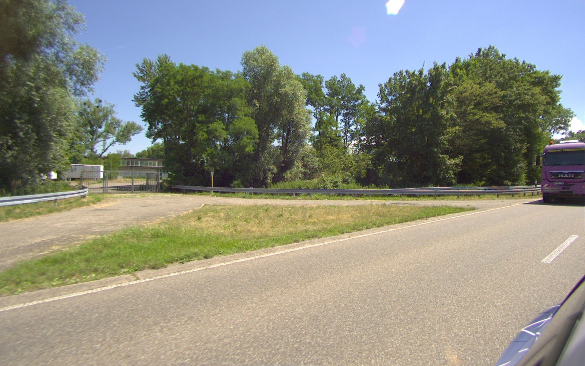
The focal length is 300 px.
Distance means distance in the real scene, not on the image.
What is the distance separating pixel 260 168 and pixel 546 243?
2801 cm

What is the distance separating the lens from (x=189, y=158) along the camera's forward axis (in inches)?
1355

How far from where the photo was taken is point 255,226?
8731mm

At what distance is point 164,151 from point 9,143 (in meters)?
23.9

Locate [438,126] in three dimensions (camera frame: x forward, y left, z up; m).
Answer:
(24.95, -12.37, 4.24)

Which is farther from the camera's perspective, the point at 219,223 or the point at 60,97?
the point at 60,97

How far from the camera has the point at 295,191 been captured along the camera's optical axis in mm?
23013

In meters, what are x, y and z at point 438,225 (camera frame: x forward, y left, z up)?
(9.44, -4.67, -1.37)

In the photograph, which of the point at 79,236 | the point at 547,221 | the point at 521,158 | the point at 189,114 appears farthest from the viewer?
the point at 189,114

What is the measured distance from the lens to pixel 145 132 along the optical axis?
47.4 m

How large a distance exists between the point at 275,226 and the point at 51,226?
276 inches

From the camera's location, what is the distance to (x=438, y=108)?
27.8m

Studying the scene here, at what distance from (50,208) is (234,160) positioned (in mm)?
21587

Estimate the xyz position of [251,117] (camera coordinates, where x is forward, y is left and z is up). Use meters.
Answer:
(36.74, 4.55, 7.19)

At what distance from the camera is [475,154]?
26289 mm

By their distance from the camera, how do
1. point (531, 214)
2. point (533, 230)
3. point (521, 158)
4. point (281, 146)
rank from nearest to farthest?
point (533, 230)
point (531, 214)
point (521, 158)
point (281, 146)

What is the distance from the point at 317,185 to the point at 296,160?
9323mm

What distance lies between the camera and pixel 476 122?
27.3 meters

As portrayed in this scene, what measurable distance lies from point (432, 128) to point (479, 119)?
626 centimetres

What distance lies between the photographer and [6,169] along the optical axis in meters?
17.8

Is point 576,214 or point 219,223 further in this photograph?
point 576,214

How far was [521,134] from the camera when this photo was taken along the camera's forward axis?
2783 centimetres
